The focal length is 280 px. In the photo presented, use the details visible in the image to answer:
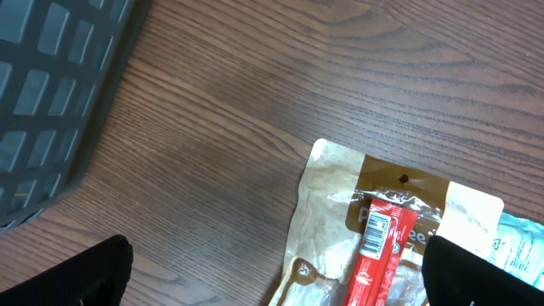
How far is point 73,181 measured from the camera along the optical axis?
238 millimetres

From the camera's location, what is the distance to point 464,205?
0.218 m

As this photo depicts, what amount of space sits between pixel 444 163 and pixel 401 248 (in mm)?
86

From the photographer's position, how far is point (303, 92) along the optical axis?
0.235 metres

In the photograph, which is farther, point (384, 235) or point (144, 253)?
point (144, 253)

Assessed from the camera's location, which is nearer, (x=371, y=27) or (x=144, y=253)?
(x=371, y=27)

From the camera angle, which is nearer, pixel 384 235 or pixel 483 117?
pixel 384 235

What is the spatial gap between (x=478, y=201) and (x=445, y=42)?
0.436 feet

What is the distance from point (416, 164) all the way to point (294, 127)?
0.356 ft

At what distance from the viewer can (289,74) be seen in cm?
23.5

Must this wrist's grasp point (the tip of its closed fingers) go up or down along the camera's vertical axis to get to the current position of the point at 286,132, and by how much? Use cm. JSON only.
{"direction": "up", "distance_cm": 5.2}

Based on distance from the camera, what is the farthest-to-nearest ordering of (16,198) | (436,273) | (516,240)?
(516,240), (16,198), (436,273)

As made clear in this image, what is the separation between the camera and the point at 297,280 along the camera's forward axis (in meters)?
0.242

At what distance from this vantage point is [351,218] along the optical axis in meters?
0.229

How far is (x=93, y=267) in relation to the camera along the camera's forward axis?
71mm

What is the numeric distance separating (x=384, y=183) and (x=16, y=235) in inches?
13.49

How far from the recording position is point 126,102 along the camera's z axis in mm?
246

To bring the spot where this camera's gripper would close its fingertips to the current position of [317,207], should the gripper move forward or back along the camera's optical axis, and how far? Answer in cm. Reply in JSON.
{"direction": "forward", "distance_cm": 14.2}

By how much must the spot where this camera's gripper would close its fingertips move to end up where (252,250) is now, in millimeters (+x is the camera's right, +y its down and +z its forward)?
(-17, 53, 152)

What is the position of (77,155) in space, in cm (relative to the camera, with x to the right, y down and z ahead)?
(-16.0, 0.2, 22.5)

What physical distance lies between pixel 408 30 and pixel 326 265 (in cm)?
20.9

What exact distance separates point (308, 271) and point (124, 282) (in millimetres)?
186

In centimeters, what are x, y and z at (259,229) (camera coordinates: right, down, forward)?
(-1.2, 6.8, 24.5)

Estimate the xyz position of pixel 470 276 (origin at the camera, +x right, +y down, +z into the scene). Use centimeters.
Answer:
(4.9, 3.0, 6.7)

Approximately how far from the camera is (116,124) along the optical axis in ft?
0.813

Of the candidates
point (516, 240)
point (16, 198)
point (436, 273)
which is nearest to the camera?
point (436, 273)

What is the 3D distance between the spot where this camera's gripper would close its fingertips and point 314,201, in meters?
0.147
